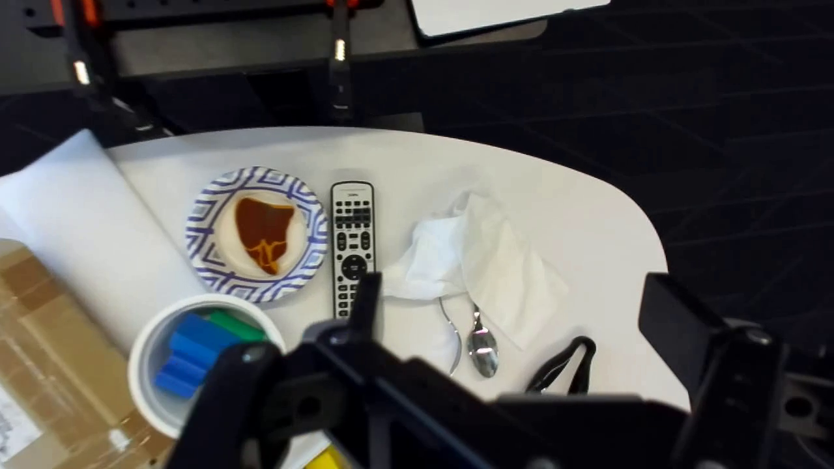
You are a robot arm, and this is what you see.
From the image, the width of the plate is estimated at 5.9 inches.
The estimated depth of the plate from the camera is 21.3 inches.
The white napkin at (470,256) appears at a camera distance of 22.5 inches.
